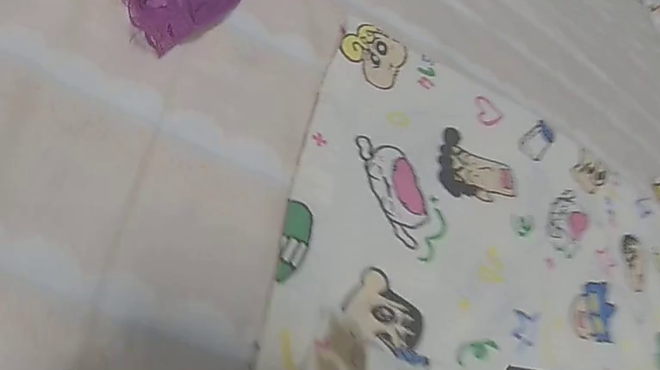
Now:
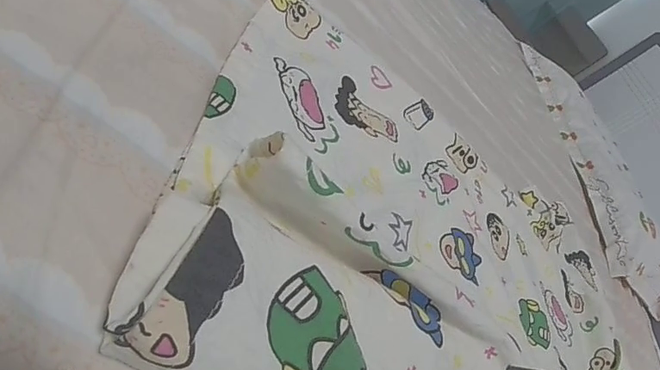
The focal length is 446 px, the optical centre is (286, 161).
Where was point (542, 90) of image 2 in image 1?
[657, 22]
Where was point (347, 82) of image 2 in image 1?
[449, 134]
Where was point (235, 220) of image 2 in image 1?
out of view
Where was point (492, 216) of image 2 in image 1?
[626, 238]
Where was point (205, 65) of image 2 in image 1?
[271, 187]
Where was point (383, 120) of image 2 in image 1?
[497, 169]
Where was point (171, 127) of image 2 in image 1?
[237, 304]
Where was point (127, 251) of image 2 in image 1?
out of view
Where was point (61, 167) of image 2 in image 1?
out of view
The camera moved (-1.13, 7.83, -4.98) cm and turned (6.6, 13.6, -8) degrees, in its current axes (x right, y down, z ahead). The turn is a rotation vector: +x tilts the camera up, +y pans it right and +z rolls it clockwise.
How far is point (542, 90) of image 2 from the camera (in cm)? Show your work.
Match in image 1: (657, 22)
Lens distortion: too large to triangulate
Estimated depth ~ 107.0 cm
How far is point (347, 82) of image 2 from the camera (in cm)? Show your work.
Match in image 1: (449, 134)
Lens distortion: small
Corrected for the turn = (449, 134) rotated by (-6.6, -13.6, 8) degrees = (336, 200)
Disparity in y = 200 - 82 = 118 px
Pixels from centre = 200 - 161 = 39 px
Depth = (focal length * move down - pixels from centre * move ahead) / disparity = (446 * 7.83 - 39 * (-4.98)) / 118 = (3492.18 - (-194.22)) / 118 = 3686.4 / 118 = 31.2 cm
